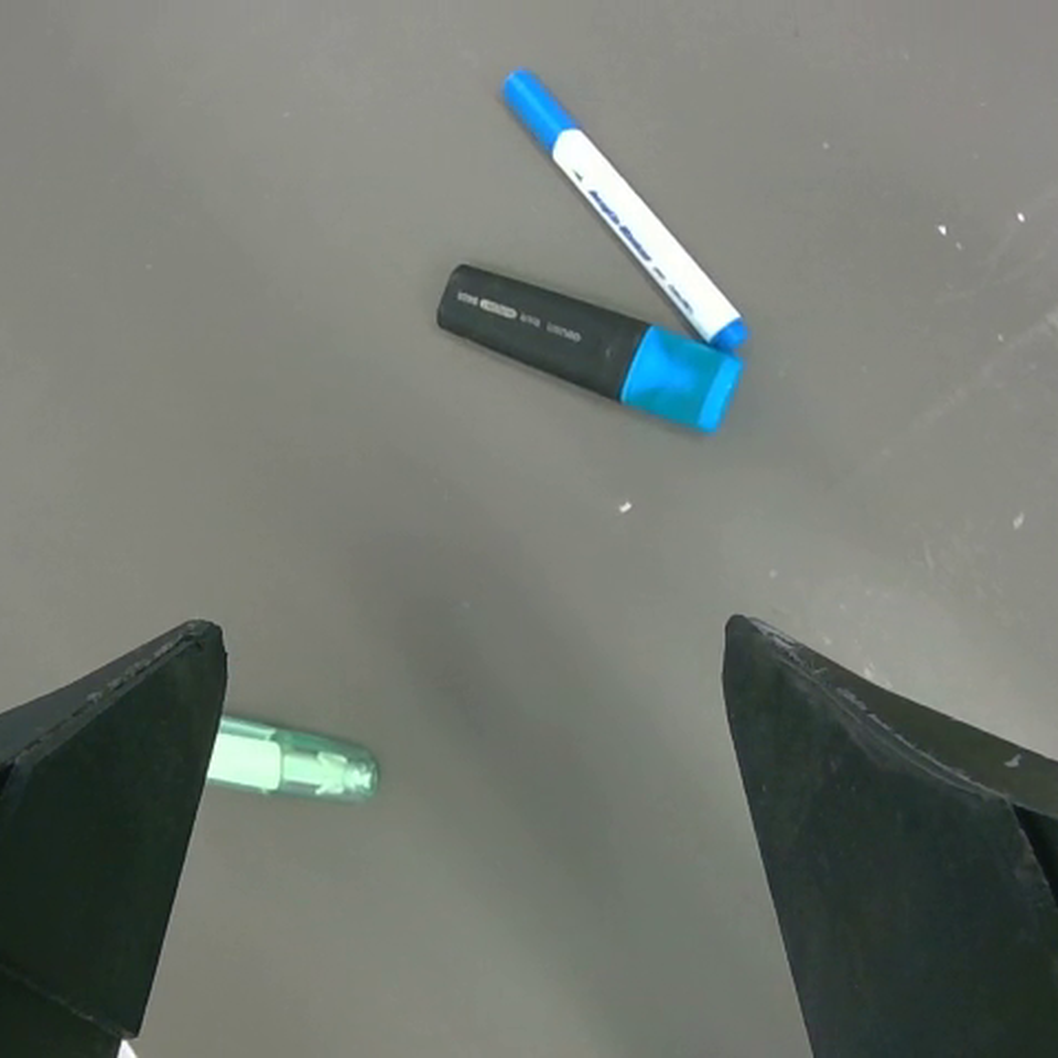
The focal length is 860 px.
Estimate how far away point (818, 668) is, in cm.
11.6
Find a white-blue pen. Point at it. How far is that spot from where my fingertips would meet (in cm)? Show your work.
Where the fingertips would meet: at (468, 641), depth ≈ 14.9 cm
White-blue pen: at (688, 287), depth ≈ 28.0 cm
Forward = object depth - fingertip depth = 28.0 - 14.9 = 13.1 cm
Right of the fingertips ≈ 7.3 cm
Down from the fingertips ≈ -9.8 cm
Straight-line distance = sqrt(forward^2 + right^2 + down^2) = sqrt(13.1^2 + 7.3^2 + (-9.8)^2) = 17.9 cm
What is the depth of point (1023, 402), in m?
0.260
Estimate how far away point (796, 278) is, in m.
0.279
